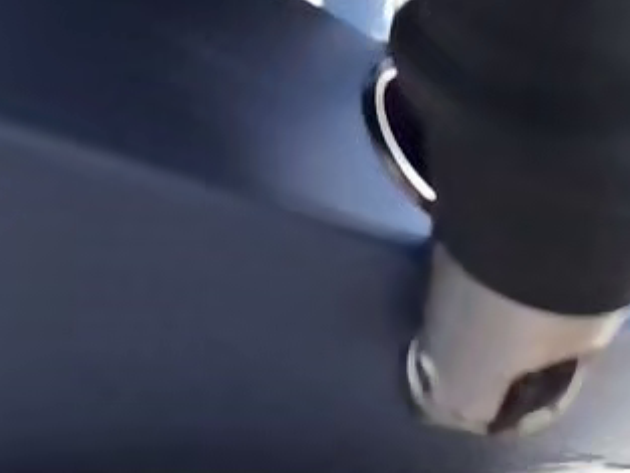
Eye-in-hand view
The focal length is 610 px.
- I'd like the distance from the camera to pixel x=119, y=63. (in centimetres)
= 7
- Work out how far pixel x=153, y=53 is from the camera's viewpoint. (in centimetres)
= 8
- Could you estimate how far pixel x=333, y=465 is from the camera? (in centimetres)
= 15
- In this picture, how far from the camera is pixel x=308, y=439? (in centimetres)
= 13
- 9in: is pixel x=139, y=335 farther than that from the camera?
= No
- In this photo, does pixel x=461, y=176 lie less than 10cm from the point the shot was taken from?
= Yes
